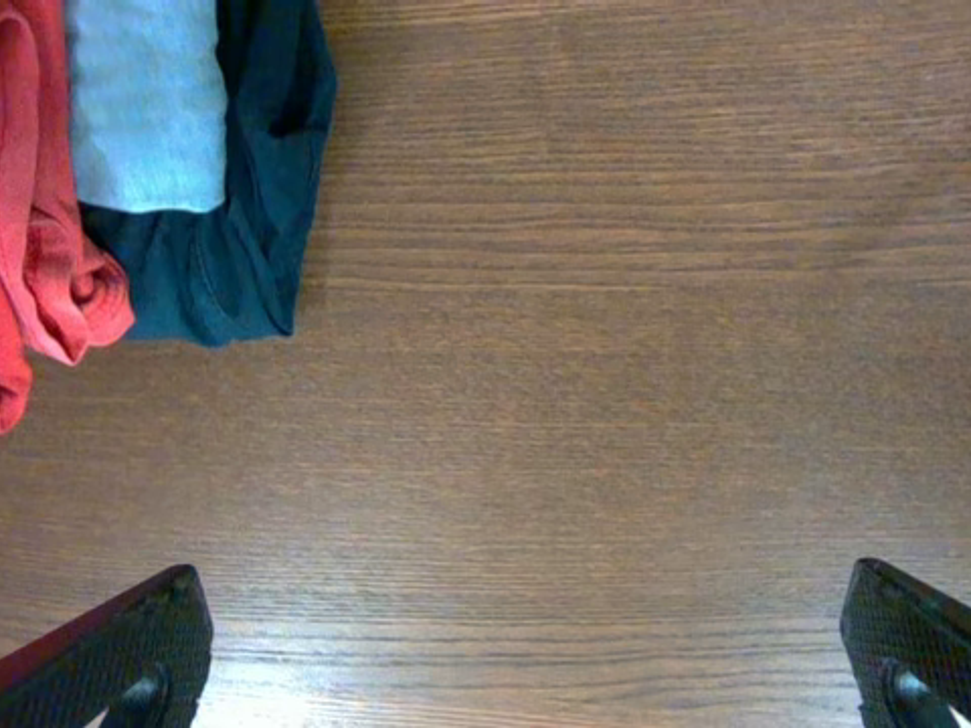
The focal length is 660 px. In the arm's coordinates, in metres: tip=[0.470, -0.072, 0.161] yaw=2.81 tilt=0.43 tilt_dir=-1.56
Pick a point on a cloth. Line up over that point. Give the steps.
Cloth: pixel (1, 282)
Going straight down, the gripper lands at: (591, 427)
Gap right in the picture ≈ -0.181 m
Gap up in the picture ≈ 0.052 m
Picture right, in the arm's axes = (cos(yaw), sin(yaw)) = (cos(2.81), sin(2.81)) = (-0.946, 0.326)
Picture up, in the arm's axes = (-sin(yaw), cos(yaw)) = (-0.326, -0.946)
Move = gap right × picture right + gap up × picture up = -0.181 × (-0.946, 0.326) + 0.052 × (-0.326, -0.946) = (0.154, -0.108) m
Goal = tip + move = (0.470, -0.072) + (0.154, -0.108) = (0.624, -0.180) m
Length of the move = √(0.154² + (-0.108)²) = 0.188 m
Lined up already (within 0.02 m)? 0.188 ≥ 0.02, so no
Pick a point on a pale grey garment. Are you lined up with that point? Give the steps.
Pale grey garment: pixel (150, 100)
Going straight down, the gripper lands at: (591, 427)
Gap right in the picture ≈ -0.135 m
Gap up in the picture ≈ 0.109 m
Picture right, in the arm's axes = (cos(yaw), sin(yaw)) = (cos(2.81), sin(2.81)) = (-0.946, 0.326)
Picture up, in the arm's axes = (-sin(yaw), cos(yaw)) = (-0.326, -0.946)
Move = gap right × picture right + gap up × picture up = -0.135 × (-0.946, 0.326) + 0.109 × (-0.326, -0.946) = (0.092, -0.147) m
Goal = tip + move = (0.470, -0.072) + (0.092, -0.147) = (0.562, -0.219) m
Length of the move = √(0.092² + (-0.147)²) = 0.173 m
Lined up (within 0.02 m)? 0.173 ≥ 0.02, so no
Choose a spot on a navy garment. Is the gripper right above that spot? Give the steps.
Navy garment: pixel (213, 261)
Going straight down, the gripper lands at: (591, 427)
Gap right in the picture ≈ -0.141 m
Gap up in the picture ≈ 0.062 m
Picture right, in the arm's axes = (cos(yaw), sin(yaw)) = (cos(2.81), sin(2.81)) = (-0.946, 0.326)
Picture up, in the arm's axes = (-sin(yaw), cos(yaw)) = (-0.326, -0.946)
Move = gap right × picture right + gap up × picture up = -0.141 × (-0.946, 0.326) + 0.062 × (-0.326, -0.946) = (0.113, -0.105) m
Goal = tip + move = (0.470, -0.072) + (0.113, -0.105) = (0.583, -0.177) m
Length of the move = √(0.113² + (-0.105)²) = 0.154 m
Lined up (within 0.02 m)? 0.154 ≥ 0.02, so no
